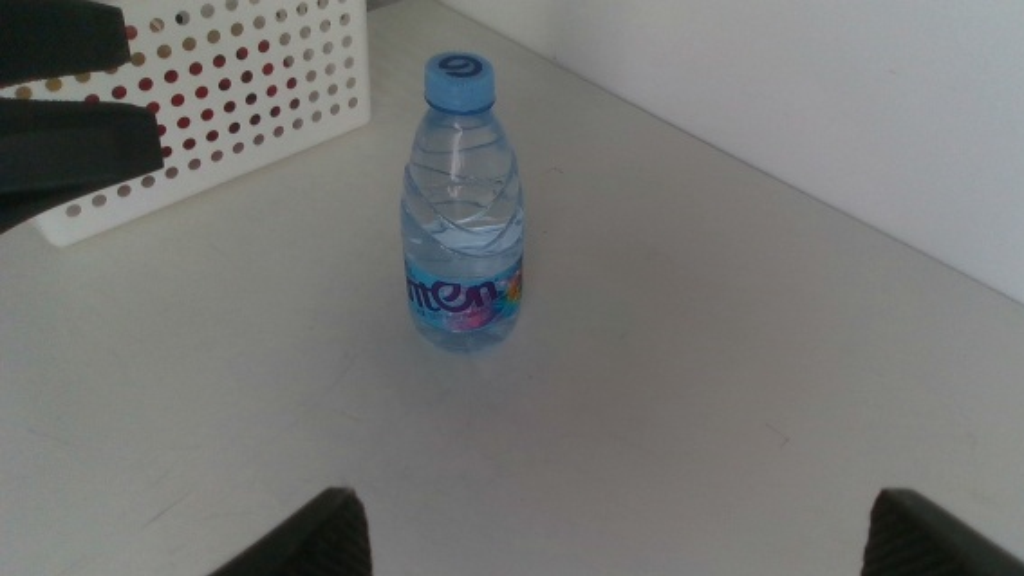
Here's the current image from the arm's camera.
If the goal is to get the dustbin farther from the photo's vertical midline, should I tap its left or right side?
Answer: Right
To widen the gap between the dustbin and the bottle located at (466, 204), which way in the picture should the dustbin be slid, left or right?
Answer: Left
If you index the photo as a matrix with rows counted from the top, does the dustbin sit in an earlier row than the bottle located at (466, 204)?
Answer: Yes
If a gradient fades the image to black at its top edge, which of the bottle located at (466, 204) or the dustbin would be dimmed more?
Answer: The dustbin
